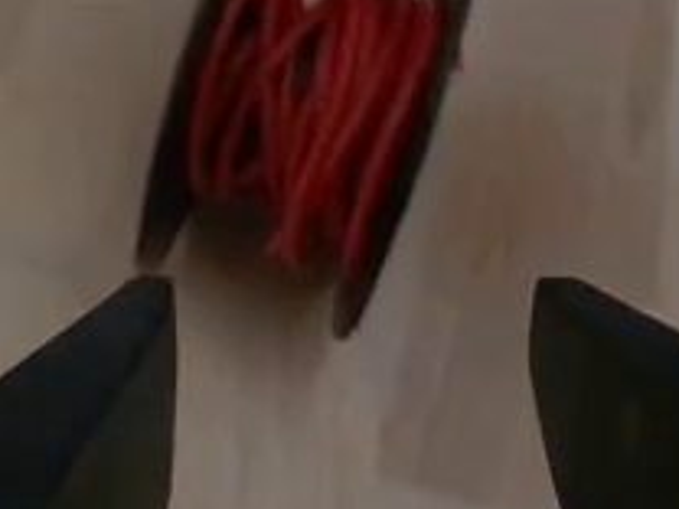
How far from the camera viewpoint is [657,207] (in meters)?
0.208

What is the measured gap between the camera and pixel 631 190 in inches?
8.21

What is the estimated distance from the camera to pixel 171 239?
0.610 feet

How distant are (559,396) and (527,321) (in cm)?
9.3

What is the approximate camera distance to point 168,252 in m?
0.185

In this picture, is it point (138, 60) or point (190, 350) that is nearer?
point (190, 350)

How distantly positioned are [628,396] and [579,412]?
10 mm

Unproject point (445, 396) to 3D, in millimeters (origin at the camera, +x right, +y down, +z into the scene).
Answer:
(17, 24, 184)

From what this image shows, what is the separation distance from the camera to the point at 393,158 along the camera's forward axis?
0.518 feet

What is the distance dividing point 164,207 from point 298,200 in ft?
0.124

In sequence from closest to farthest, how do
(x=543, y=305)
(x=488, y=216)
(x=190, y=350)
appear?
(x=543, y=305) < (x=190, y=350) < (x=488, y=216)

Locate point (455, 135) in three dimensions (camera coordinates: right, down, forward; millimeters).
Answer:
(22, -23, 207)

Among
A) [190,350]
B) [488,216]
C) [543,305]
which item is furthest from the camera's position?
[488,216]

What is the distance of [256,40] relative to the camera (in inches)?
6.39

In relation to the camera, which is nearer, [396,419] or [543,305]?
[543,305]

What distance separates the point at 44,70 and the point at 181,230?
4.3 cm

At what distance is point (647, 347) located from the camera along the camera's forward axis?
90mm

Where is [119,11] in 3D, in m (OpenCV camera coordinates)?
(-0.044, -0.049, 0.206)

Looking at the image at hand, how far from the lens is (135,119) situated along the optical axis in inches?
7.72

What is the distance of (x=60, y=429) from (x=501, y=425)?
121 millimetres

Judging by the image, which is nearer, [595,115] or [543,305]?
[543,305]

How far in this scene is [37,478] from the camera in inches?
2.59
